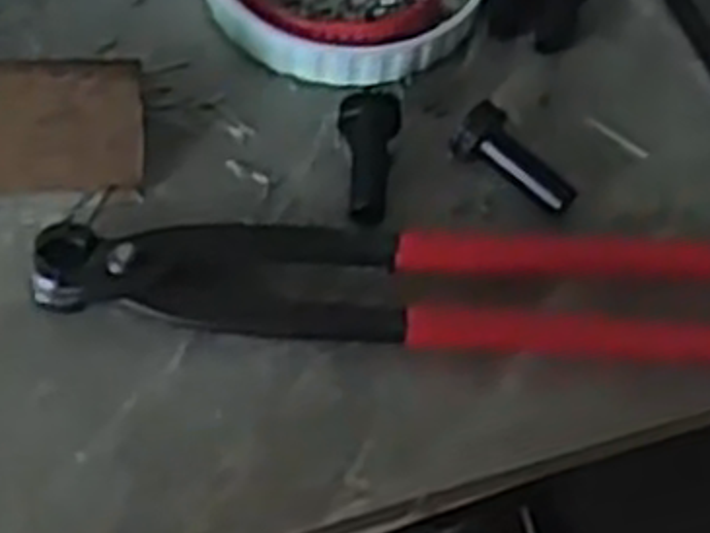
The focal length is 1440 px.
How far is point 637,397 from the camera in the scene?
39.7 cm

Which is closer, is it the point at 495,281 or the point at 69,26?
the point at 495,281

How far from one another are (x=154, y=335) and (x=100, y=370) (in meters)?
0.02

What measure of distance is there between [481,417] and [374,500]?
0.04m

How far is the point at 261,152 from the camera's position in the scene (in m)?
0.44

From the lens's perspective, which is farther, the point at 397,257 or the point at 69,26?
the point at 69,26

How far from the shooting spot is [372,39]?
455 millimetres

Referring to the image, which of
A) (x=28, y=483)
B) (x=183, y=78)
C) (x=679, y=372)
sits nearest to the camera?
(x=28, y=483)

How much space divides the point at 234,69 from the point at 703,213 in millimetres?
146

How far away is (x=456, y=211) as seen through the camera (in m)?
0.43

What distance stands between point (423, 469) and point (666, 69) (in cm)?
17.3

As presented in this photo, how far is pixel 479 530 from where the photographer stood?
1191 mm

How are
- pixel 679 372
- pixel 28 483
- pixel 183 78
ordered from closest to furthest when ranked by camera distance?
pixel 28 483 → pixel 679 372 → pixel 183 78

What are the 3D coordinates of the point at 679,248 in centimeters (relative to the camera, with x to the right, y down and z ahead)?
(9.0, -0.5, 42.2)

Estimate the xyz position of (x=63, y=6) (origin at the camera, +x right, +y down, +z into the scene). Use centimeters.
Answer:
(-9.5, -8.5, 46.4)

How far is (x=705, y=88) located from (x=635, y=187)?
51 mm

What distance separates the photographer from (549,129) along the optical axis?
1.499 ft

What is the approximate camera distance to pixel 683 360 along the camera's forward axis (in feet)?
1.32

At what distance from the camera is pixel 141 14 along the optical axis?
466mm

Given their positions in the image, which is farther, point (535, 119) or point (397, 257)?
point (535, 119)

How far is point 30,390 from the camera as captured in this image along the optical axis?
374 mm

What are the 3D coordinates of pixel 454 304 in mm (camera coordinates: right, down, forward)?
(27, 11, 406)
